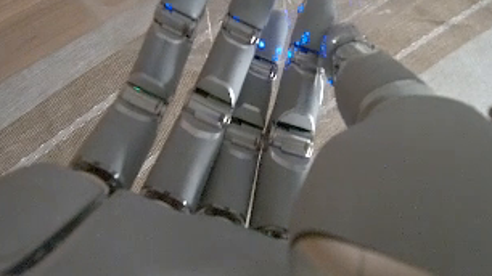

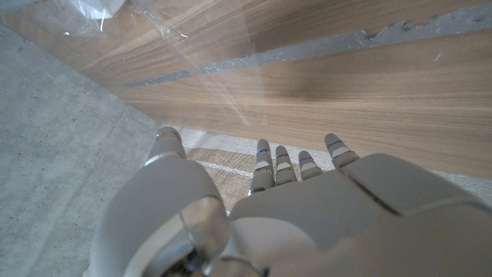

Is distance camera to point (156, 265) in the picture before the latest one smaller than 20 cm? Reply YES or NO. YES
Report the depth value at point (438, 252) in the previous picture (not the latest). 5.0 cm
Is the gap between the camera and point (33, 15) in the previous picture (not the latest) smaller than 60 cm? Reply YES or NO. YES
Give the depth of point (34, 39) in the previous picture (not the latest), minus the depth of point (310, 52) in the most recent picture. 23.4 cm
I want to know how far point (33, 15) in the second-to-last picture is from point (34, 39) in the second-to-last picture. 3.5 cm
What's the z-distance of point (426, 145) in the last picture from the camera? 23.3 cm
